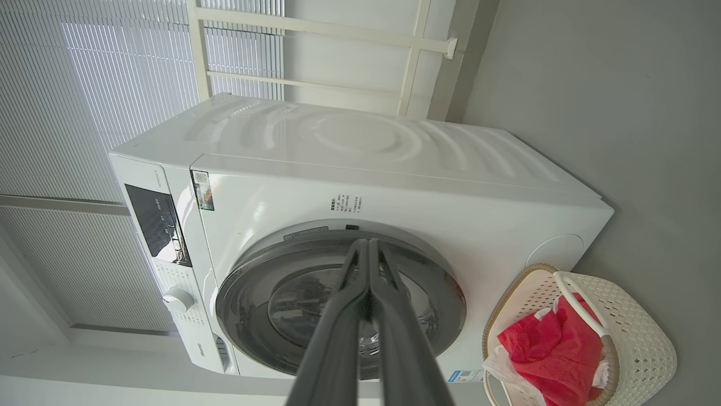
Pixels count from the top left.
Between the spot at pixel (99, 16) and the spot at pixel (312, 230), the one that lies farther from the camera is the spot at pixel (99, 16).
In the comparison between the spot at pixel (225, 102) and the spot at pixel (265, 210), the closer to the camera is the spot at pixel (265, 210).
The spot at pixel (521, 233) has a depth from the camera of 45.0 cm.
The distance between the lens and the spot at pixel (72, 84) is 104.3 cm.
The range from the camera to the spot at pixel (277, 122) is 54.9 cm.
